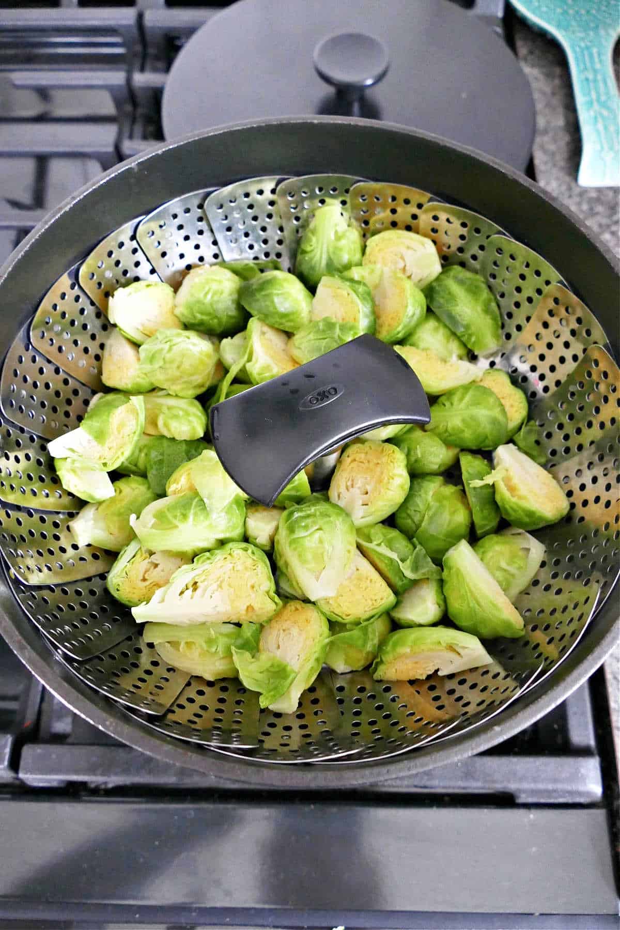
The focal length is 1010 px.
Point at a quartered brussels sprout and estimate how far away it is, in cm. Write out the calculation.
Position in the image: (216, 590)
Edge pixels: (132, 612), (272, 575)
Apparent span = √((272 - 132)² + (612 - 575)²) = 145 px
Real span ≈ 4.8 cm
Distance from the camera = focal length · real span / apparent span = 1010 · 4.8 / 145 = 33.4 cm
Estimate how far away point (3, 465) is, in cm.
33.3
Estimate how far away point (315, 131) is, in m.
0.354
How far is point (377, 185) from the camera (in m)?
0.371
